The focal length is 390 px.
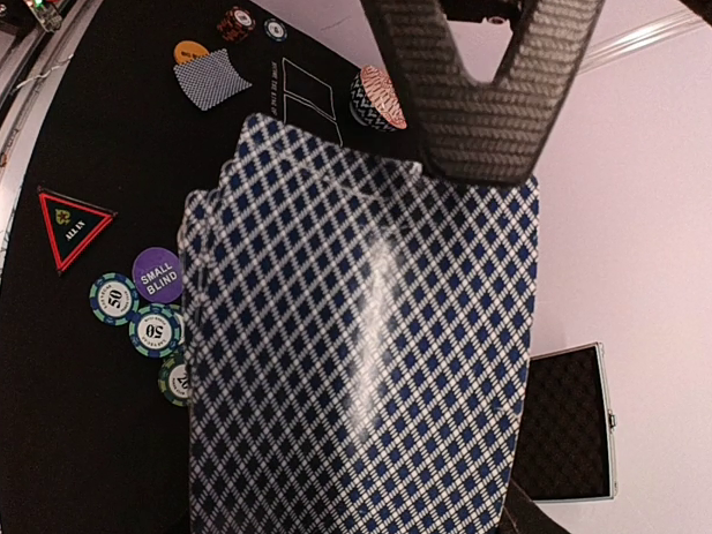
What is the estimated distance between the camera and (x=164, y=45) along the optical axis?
337mm

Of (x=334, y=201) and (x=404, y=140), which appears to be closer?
(x=334, y=201)

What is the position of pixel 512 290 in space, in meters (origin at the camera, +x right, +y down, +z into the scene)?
(0.027, 0.004, 0.065)

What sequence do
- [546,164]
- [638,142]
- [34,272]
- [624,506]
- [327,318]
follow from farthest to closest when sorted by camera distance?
[546,164], [638,142], [624,506], [34,272], [327,318]

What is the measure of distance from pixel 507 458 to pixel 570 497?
19.65 inches

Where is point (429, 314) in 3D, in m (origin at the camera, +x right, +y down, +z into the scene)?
(0.012, 0.008, 0.064)

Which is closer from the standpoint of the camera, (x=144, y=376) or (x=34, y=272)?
(x=34, y=272)

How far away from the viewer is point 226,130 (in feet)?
1.238

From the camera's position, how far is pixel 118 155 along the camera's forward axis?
11.02 inches

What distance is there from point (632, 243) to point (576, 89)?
1.104ft

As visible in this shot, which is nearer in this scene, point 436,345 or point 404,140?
point 436,345

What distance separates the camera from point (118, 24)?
0.295 metres

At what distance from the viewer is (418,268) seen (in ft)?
0.211

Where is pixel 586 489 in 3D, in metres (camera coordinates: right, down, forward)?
(0.294, 0.284, 0.386)

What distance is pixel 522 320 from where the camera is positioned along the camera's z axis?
0.213ft

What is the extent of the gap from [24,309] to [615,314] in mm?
725

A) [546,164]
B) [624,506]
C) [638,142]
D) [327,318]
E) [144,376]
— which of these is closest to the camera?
[327,318]

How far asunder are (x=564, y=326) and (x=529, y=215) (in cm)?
62.6

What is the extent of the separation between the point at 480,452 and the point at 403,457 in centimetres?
1.4

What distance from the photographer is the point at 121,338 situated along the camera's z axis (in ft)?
0.818

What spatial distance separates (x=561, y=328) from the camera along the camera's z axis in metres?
0.594

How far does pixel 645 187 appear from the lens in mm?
532

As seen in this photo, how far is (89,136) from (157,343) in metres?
0.180
